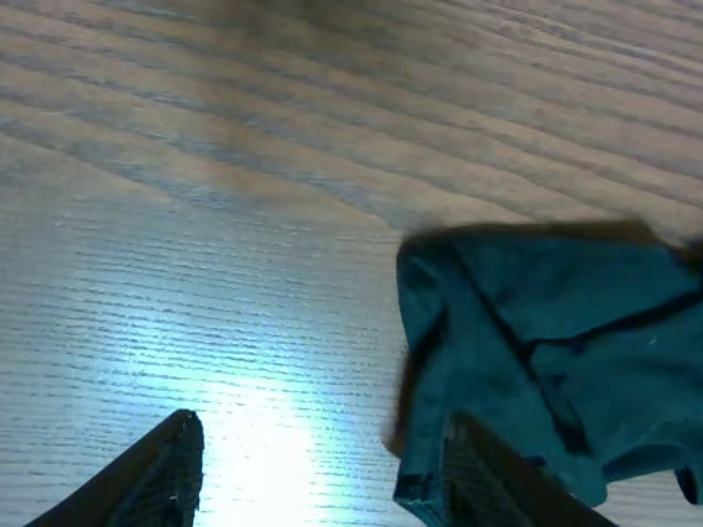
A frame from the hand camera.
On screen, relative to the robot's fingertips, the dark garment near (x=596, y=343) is higher.
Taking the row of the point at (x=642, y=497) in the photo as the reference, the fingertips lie above it.
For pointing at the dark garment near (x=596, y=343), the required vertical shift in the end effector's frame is down.
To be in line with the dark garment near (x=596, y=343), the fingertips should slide 5.6 inches right.
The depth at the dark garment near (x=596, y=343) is 9.2 inches.
